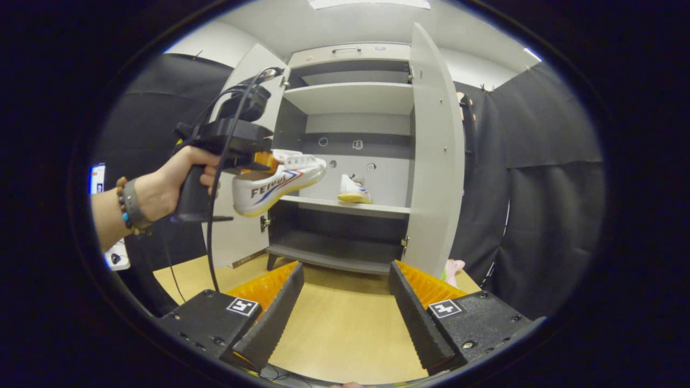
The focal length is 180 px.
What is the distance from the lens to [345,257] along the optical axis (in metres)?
0.52

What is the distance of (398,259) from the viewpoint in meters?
0.51

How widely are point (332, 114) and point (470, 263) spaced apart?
131.6 centimetres

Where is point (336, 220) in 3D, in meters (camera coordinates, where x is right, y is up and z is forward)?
(-0.041, -0.108, 0.739)

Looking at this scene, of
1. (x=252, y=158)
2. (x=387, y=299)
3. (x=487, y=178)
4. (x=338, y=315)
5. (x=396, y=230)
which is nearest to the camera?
(x=252, y=158)

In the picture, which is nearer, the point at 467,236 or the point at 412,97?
the point at 412,97

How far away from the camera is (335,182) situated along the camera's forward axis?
0.76 metres

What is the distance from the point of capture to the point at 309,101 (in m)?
0.59

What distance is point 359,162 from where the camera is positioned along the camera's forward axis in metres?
0.73

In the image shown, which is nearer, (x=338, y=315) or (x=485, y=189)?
(x=338, y=315)

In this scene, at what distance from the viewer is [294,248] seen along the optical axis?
21.87 inches

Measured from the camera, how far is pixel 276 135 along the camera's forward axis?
54.7 cm

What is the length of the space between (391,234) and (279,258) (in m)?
0.49

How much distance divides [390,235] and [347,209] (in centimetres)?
21.9

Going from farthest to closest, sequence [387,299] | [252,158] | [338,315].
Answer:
[387,299] > [338,315] > [252,158]

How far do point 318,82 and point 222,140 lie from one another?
73.3cm

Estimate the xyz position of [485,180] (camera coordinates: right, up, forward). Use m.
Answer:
(0.861, 0.122, 0.793)

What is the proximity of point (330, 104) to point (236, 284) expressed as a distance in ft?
2.83

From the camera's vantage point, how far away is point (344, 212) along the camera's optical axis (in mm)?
727

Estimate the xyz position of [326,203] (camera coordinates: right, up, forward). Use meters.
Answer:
(-0.053, -0.017, 0.489)

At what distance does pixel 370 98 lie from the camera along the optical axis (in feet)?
1.81

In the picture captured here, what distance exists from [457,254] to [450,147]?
1.00m

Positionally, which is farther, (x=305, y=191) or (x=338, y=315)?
(x=305, y=191)
